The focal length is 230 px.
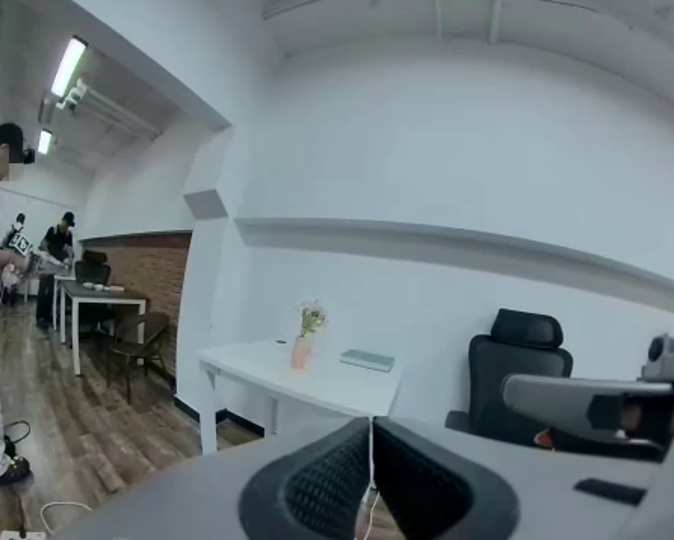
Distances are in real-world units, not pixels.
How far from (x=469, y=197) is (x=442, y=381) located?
958 mm

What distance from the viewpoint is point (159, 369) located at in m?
1.91

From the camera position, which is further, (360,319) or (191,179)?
(191,179)

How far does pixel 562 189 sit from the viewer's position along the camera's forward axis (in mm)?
817

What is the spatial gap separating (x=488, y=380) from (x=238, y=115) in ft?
7.45

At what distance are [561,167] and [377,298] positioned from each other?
4.126 feet

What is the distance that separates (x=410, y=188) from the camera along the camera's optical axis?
43.91 inches

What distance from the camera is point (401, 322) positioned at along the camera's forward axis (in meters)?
1.16

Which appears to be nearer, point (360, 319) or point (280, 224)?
point (360, 319)

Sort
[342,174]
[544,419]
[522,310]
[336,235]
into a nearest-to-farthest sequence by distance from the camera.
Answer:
[544,419] → [522,310] → [342,174] → [336,235]

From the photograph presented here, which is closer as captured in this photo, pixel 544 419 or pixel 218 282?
pixel 544 419

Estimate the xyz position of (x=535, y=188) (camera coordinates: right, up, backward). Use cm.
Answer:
(96.9, 44.5, -87.6)

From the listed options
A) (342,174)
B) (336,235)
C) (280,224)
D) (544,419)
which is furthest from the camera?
(280,224)

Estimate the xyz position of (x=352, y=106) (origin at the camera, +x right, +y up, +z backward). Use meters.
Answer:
(0.079, 1.079, -1.363)

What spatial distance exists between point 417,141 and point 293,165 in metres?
0.76

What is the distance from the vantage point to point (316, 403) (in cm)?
60.8

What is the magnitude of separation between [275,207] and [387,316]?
0.94 metres

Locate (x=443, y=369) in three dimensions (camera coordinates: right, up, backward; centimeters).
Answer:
(54.9, -51.4, -102.6)

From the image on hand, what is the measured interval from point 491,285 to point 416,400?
2.423 ft

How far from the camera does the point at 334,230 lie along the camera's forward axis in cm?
140.7

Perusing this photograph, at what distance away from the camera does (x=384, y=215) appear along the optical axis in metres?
1.14

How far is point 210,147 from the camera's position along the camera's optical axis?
1542 millimetres

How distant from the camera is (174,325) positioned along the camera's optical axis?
1.89 m
